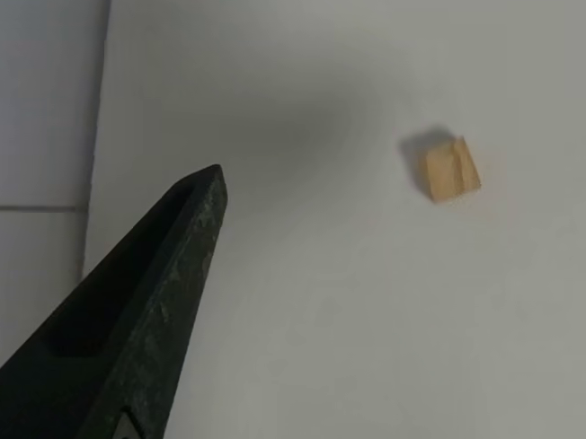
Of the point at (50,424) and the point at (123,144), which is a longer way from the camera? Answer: The point at (123,144).
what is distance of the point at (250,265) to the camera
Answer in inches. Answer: 13.2in.
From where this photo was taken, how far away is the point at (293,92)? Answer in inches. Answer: 12.9in.
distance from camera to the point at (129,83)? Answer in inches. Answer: 14.1in.
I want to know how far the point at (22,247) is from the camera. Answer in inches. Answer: 15.1in.
